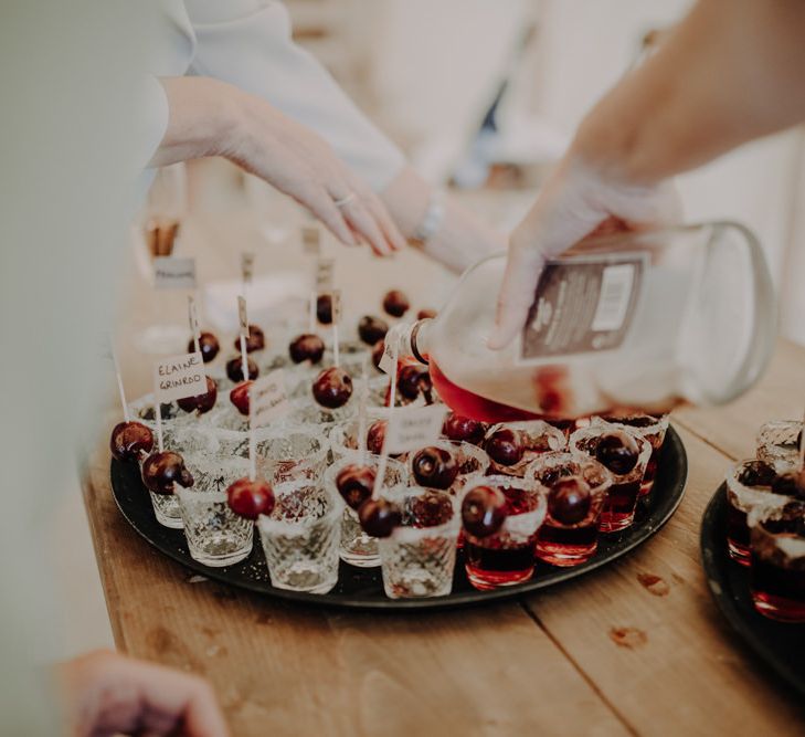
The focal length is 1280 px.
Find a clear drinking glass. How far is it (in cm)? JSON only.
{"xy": [350, 523], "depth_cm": 79.6}
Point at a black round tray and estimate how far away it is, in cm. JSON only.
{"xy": [368, 578], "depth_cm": 77.7}
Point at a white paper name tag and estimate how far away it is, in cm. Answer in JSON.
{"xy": [413, 428], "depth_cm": 73.1}
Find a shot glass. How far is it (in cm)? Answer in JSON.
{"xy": [510, 537], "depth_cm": 74.5}
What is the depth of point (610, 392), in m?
0.732
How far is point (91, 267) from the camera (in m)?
0.573
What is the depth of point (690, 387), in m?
0.708
